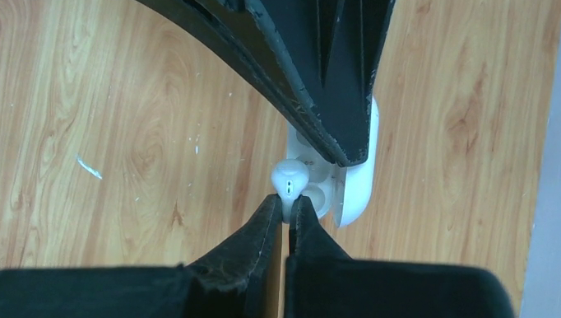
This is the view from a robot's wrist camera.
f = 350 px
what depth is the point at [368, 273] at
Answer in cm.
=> 3.3 cm
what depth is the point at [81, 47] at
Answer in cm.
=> 35.6 cm
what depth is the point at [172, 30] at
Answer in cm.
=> 37.7 cm
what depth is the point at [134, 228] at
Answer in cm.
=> 37.0 cm
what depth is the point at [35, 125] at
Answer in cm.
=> 34.7 cm
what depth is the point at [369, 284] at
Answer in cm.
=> 3.2 cm
